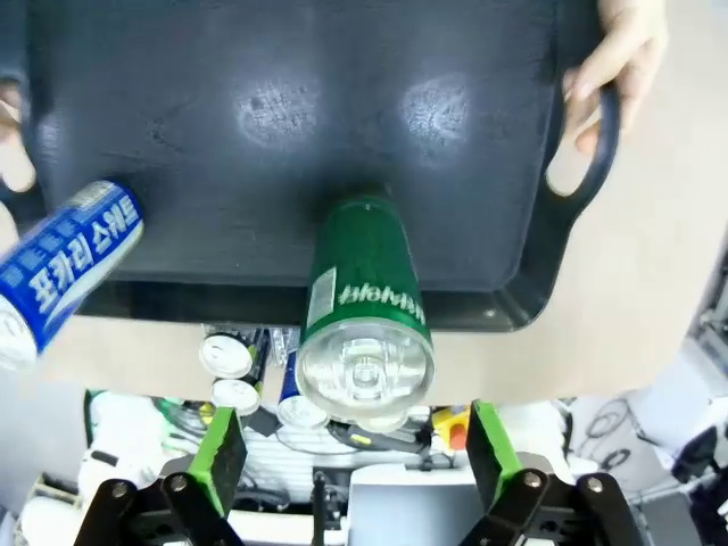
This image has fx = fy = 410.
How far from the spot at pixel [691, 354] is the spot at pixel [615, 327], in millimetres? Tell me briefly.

~1663 mm

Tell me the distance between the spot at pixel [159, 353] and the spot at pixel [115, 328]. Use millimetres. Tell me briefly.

Somewhere around 75 mm.

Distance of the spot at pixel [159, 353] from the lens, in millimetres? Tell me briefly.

Roughly 529 mm from the viewpoint.

